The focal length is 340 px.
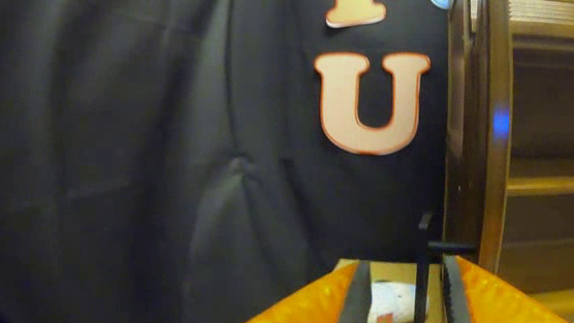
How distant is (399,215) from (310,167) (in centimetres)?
32.8

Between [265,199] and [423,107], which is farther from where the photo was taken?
[265,199]

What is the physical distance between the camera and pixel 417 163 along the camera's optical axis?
0.91 m

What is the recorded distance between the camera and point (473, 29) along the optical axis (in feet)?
1.14

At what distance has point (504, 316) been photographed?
0.08m

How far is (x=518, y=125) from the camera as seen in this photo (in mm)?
626

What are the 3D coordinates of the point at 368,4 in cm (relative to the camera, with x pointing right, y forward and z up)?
(21.6, 86.3, 53.1)

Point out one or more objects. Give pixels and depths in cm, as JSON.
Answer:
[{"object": "white plush toy", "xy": [395, 302], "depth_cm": 58.5}]

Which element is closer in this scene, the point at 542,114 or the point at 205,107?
the point at 542,114

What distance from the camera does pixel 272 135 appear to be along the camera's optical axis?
1.04m

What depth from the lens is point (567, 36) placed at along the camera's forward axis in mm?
286

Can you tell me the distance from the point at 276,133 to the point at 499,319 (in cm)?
99.1

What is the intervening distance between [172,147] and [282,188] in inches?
15.92

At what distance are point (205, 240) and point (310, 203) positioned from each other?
38.4 cm

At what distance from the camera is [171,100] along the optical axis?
80.0cm

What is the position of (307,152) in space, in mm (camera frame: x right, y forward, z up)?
(64, 1053, 33)

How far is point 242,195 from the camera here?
3.292ft
